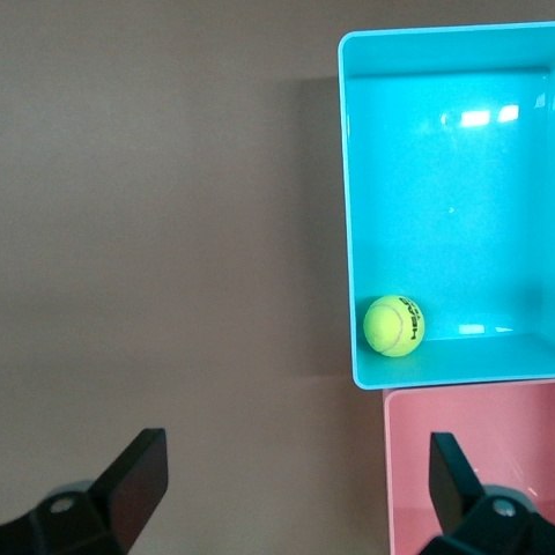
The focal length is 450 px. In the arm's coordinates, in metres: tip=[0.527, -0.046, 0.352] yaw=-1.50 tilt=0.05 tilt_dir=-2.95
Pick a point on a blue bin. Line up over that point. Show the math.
Blue bin: pixel (479, 127)
Going straight down, the gripper lands at: (316, 280)
Error right in the image ~ 0.178 m
Error up in the image ~ 0.167 m
Image right, in the arm's axes = (cos(yaw), sin(yaw)) = (cos(-1.50), sin(-1.50)) = (0.071, -0.997)
Image up, in the arm's axes = (-sin(yaw), cos(yaw)) = (0.997, 0.071)
Move = error right * image right + error up * image up = 0.178 * (0.071, -0.997) + 0.167 * (0.997, 0.071) = (0.179, -0.166) m
Target = tip + move = (0.527, -0.046) + (0.179, -0.166) = (0.706, -0.212) m
Length of the move = sqrt(0.179**2 + (-0.166)**2) = 0.244 m
Lined up before the move (within 0.02 m)? 0.244 >= 0.02, so no
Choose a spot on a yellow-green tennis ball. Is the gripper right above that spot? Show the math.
Yellow-green tennis ball: pixel (393, 318)
Going straight down, the gripper lands at: (316, 280)
Error right in the image ~ 0.080 m
Error up in the image ~ -0.032 m
Image right, in the arm's axes = (cos(yaw), sin(yaw)) = (cos(-1.50), sin(-1.50)) = (0.071, -0.997)
Image up, in the arm's axes = (-sin(yaw), cos(yaw)) = (0.997, 0.071)
Move = error right * image right + error up * image up = 0.080 * (0.071, -0.997) + (-0.032) * (0.997, 0.071) = (-0.026, -0.082) m
Target = tip + move = (0.527, -0.046) + (-0.026, -0.082) = (0.501, -0.128) m
Length of the move = sqrt((-0.026)**2 + (-0.082)**2) = 0.086 m
Lined up (within 0.02 m)? 0.086 >= 0.02, so no
